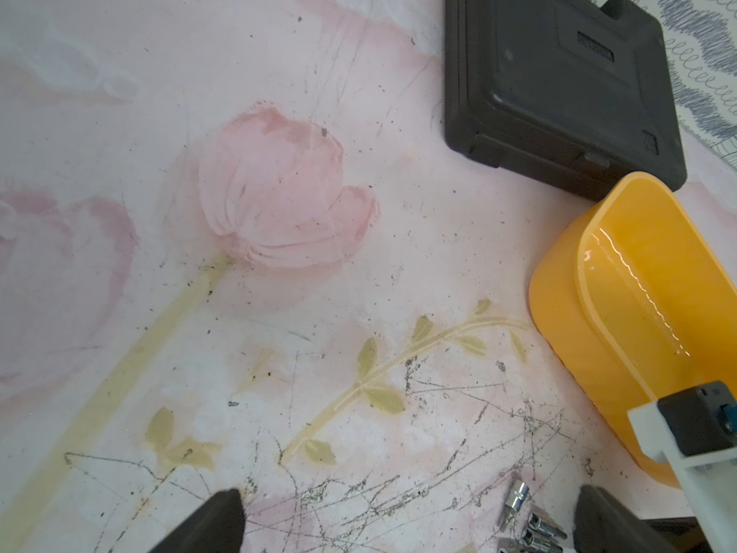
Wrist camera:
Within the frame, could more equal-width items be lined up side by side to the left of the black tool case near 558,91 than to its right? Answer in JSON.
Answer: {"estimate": "yes"}
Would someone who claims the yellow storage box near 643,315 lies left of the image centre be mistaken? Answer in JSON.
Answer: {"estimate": "yes"}
